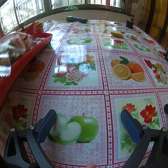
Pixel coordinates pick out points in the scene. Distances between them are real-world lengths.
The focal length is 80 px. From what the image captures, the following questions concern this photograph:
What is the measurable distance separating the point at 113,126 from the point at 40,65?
0.198 metres

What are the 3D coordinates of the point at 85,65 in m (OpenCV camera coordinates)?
(0.002, -0.039, 0.166)

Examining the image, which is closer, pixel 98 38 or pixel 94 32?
pixel 98 38

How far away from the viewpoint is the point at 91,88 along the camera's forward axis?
13.4 cm

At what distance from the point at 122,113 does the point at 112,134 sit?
34mm

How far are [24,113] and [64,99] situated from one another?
0.272 feet

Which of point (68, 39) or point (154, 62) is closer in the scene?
point (154, 62)

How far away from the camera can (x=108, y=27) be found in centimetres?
34.8

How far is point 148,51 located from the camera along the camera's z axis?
20.9 cm

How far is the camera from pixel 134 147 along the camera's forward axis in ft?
0.232

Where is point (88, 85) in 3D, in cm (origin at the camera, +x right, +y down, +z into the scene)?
(0.8, 0.2, 13.8)

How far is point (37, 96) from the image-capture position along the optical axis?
0.128 meters

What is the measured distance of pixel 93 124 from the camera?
0.100 m

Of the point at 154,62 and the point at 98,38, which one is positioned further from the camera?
the point at 98,38

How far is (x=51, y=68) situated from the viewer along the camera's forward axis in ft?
0.545

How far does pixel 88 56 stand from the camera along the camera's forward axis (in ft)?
0.602

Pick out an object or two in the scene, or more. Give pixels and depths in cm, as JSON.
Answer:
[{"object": "tablecloth", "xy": [102, 89], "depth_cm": 13.1}]

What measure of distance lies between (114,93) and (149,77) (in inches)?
4.35
